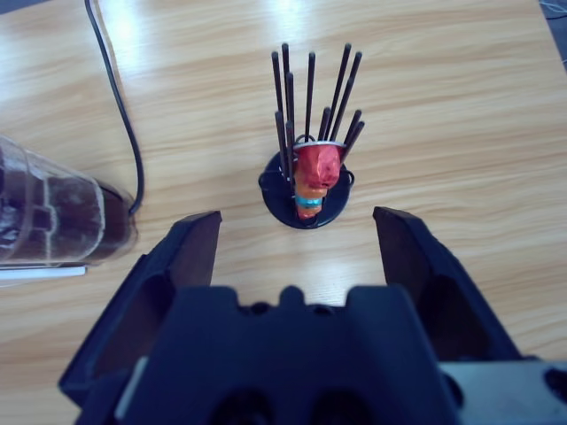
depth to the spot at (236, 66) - 36 cm
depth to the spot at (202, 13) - 37 cm
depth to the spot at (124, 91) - 35 cm
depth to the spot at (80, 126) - 35 cm
